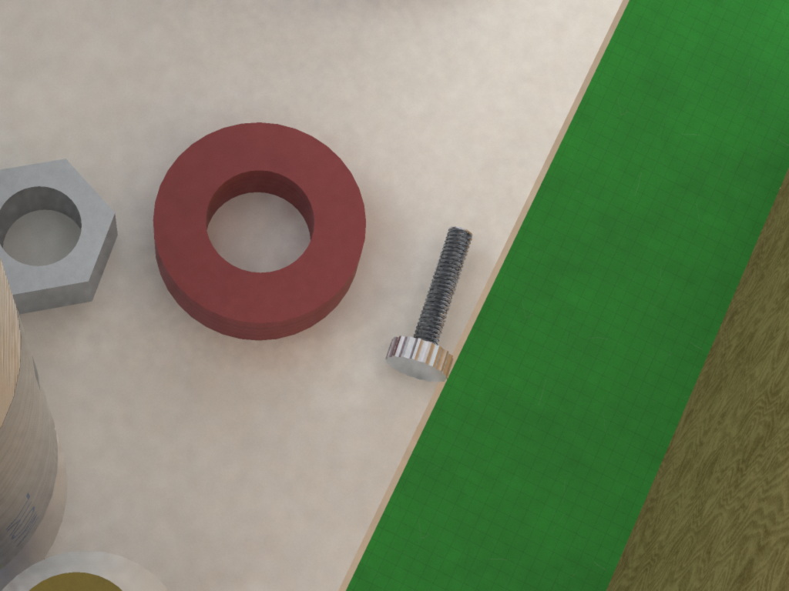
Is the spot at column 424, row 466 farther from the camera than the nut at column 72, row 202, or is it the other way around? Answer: Probably the spot at column 424, row 466.
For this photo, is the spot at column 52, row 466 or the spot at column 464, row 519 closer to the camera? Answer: Closer: the spot at column 52, row 466
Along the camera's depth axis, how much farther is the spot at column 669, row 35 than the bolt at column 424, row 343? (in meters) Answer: That's about 0.774m.
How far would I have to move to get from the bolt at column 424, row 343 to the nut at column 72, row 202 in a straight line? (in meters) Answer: approx 0.111m
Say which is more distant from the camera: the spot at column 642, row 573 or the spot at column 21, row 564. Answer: The spot at column 642, row 573 is the farther one.
